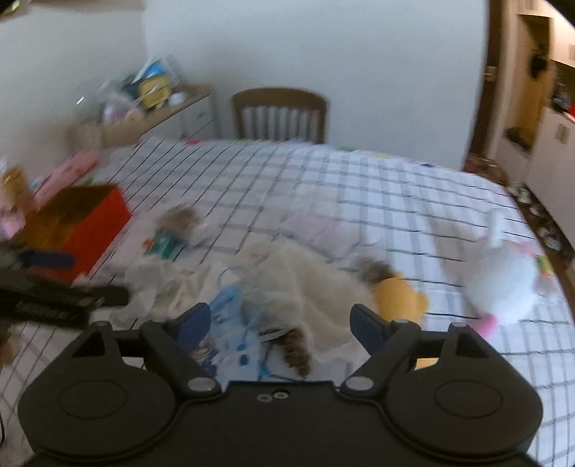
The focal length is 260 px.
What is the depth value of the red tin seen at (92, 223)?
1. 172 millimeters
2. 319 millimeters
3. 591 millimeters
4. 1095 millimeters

2

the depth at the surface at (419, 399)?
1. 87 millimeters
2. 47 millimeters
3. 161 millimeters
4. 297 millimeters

2

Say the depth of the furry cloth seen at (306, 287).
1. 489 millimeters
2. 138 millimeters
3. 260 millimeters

3

